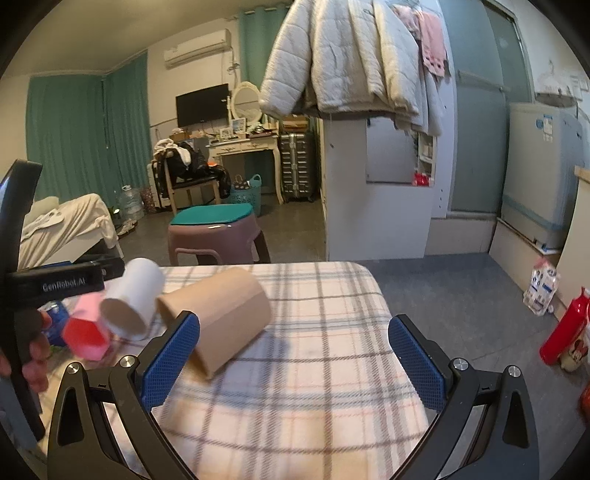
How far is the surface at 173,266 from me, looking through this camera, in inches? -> Seen from the camera, the surface at 173,266 lies at a depth of 29.7 in.
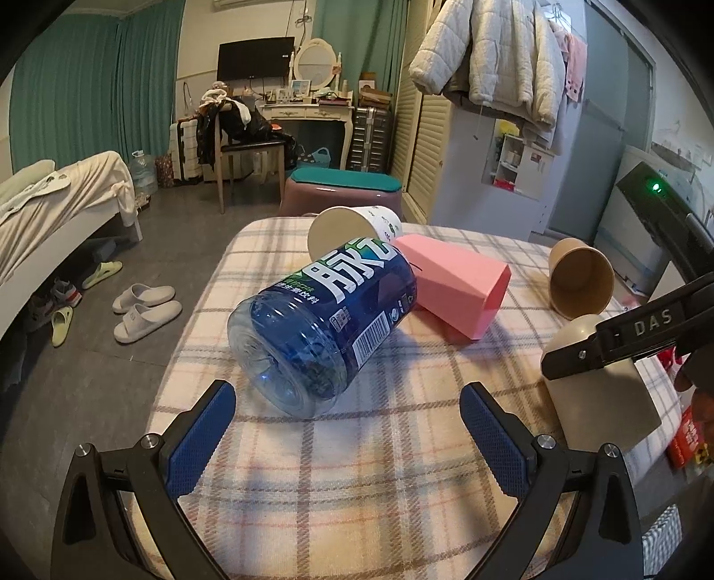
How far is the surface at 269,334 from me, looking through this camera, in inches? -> Seen from the camera, the surface at 269,334 lies at a depth of 4.4 in.
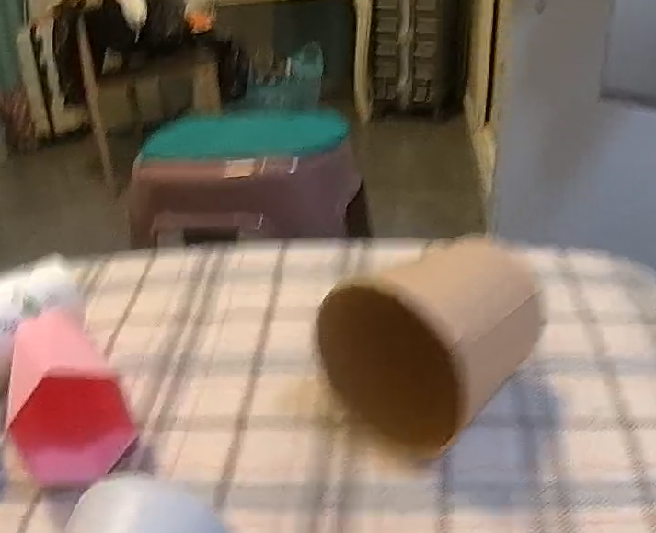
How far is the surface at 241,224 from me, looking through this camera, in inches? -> Seen from the camera, the surface at 241,224 lies at a depth of 29.7 in.
